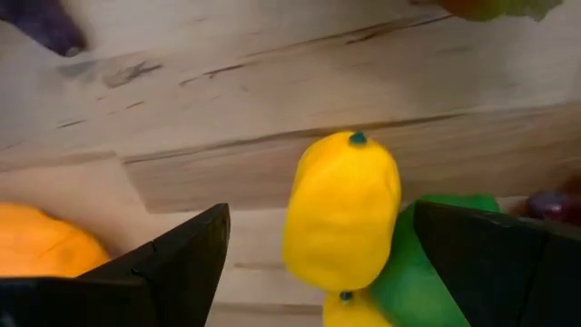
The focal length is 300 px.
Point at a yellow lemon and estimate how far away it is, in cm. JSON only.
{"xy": [346, 196], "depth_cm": 9.9}
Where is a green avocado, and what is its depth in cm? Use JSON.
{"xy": [410, 294], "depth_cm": 11.1}
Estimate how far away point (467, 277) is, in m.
0.079
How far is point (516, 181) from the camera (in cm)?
12.9
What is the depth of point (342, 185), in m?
0.098
